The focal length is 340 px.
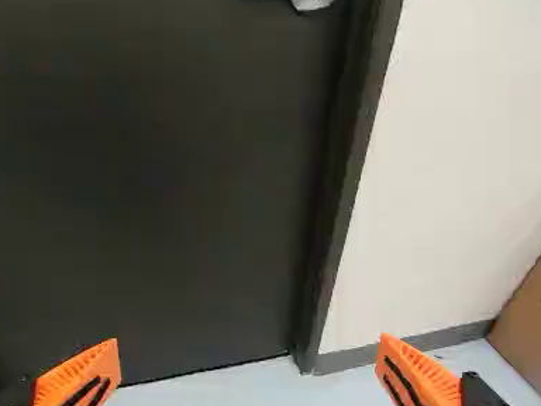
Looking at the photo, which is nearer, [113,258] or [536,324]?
[113,258]

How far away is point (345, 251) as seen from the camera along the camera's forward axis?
828 mm

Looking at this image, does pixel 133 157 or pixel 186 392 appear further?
pixel 186 392

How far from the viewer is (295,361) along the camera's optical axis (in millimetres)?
1047

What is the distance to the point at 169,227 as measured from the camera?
2.478ft

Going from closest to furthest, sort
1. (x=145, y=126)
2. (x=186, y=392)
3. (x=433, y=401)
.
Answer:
(x=433, y=401) → (x=145, y=126) → (x=186, y=392)

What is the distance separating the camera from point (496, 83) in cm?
72.9

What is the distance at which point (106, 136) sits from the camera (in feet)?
2.121

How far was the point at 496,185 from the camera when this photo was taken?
85.0 cm

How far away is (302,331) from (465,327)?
584 mm

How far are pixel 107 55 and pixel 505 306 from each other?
1.308 metres

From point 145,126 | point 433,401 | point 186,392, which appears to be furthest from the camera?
point 186,392

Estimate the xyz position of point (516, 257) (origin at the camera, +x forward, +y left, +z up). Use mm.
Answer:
(1004, -698, -160)

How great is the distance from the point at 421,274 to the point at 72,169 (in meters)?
0.884

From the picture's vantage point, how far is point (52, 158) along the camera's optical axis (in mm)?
636

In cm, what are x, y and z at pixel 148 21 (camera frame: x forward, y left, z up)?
(59.1, 19.8, 28.4)

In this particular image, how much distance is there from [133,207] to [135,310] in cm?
29.5

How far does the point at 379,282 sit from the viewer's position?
906mm

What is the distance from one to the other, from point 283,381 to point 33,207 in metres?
0.830

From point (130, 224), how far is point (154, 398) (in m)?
0.567

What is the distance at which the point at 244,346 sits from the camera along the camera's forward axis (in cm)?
99.1

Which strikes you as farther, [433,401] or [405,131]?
[405,131]

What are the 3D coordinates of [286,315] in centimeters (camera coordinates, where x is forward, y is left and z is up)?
(98.1, -4.9, -33.8)
